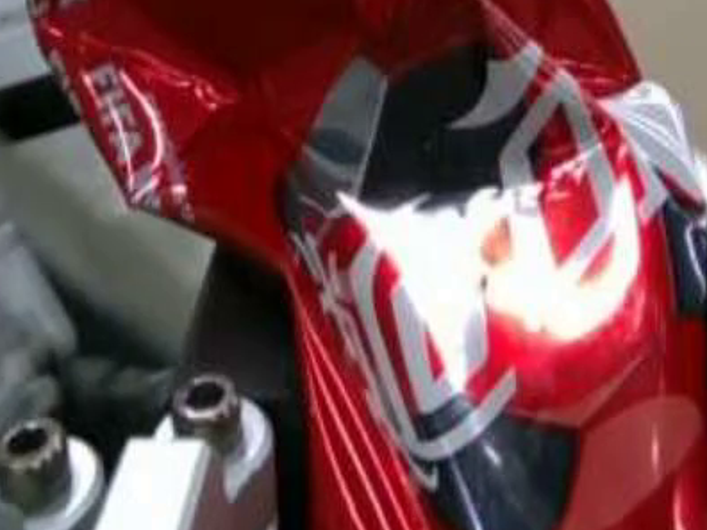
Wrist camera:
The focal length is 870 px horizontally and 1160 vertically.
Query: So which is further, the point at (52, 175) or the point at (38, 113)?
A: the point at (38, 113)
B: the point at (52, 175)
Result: B
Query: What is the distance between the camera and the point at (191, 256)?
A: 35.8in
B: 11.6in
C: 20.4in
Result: C
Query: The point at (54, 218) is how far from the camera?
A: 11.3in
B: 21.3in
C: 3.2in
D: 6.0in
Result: B
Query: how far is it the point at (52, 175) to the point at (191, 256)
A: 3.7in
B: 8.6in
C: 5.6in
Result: A
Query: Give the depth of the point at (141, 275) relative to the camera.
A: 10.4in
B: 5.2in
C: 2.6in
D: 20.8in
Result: D
